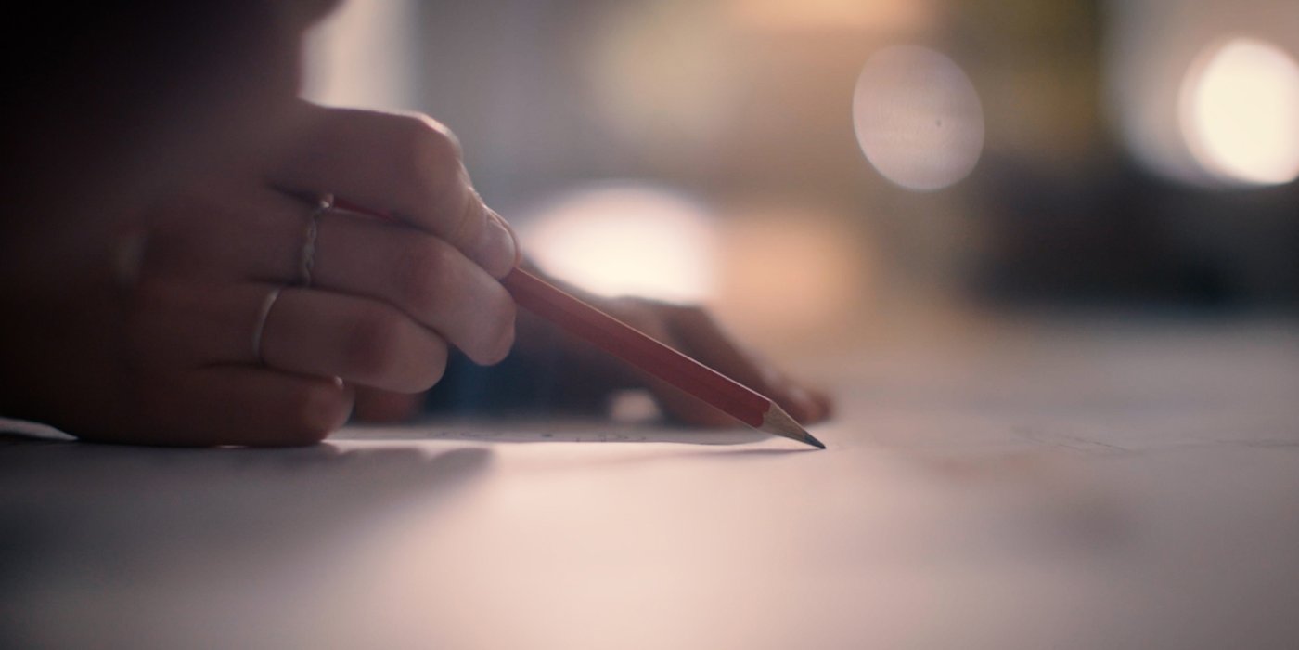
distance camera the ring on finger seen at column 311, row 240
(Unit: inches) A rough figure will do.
7 in
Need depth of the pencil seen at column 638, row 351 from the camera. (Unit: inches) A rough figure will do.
7 in
